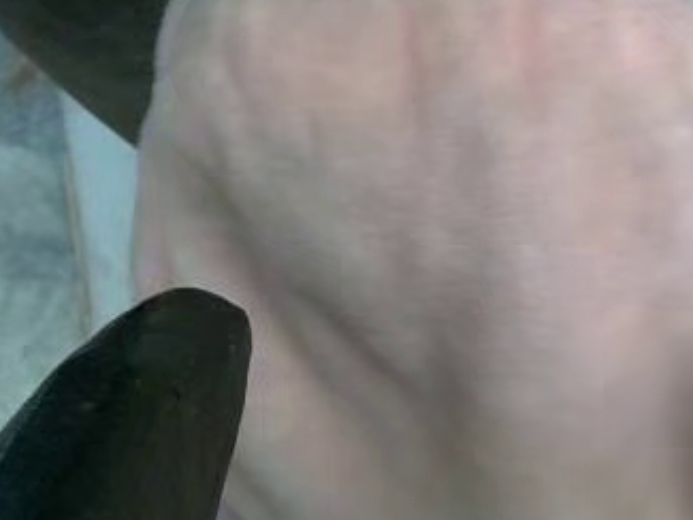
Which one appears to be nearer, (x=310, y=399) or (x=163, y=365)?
(x=163, y=365)

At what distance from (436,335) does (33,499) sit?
56 millimetres

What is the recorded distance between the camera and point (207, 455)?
90 millimetres

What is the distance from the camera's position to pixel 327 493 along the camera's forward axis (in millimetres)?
136

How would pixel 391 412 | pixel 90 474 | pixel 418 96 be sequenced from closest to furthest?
pixel 90 474
pixel 418 96
pixel 391 412

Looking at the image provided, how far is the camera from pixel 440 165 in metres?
0.10

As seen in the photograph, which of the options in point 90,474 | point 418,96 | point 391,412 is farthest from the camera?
point 391,412

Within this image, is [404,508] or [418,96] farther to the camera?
[404,508]

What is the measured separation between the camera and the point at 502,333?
103 millimetres

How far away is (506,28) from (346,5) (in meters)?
0.02

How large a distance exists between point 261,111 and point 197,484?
0.143ft

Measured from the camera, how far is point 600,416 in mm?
107

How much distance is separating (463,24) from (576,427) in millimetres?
52

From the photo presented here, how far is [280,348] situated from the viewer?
125mm

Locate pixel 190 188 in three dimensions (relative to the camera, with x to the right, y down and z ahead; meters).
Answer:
(-0.020, -0.009, 0.116)

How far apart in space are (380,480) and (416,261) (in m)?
0.04

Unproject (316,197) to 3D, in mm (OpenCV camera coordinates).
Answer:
(-3, -8, 106)

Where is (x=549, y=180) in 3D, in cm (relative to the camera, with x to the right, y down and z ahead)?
(2.3, -0.9, 9.8)

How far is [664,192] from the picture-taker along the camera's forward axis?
100 millimetres

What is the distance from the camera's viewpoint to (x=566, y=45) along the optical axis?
96 millimetres

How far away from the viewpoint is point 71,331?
0.57 metres
